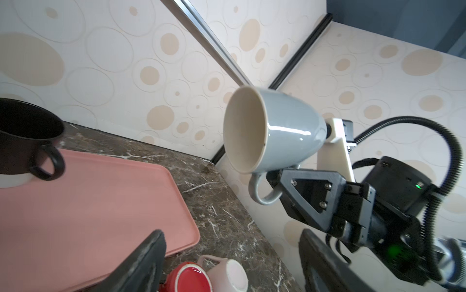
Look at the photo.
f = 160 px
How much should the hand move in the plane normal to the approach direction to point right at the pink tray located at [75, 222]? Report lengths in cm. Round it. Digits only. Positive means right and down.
[-26, 15]
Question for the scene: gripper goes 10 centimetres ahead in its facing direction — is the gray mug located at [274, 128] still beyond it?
No
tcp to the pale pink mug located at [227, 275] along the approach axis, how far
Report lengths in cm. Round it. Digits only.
10
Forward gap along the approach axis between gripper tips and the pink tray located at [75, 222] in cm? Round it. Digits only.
13
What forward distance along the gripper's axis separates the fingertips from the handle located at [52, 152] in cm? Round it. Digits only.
15
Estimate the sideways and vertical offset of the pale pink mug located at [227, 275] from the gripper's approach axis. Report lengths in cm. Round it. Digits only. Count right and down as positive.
[-1, 23]
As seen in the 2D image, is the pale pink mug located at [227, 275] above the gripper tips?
No
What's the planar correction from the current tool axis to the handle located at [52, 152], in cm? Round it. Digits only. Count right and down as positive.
[-27, 3]
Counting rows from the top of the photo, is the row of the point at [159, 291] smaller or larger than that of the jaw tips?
Larger
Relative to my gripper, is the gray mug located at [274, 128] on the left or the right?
right
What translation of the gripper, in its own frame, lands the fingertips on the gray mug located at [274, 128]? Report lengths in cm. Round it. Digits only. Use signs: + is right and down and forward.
[4, -4, 6]
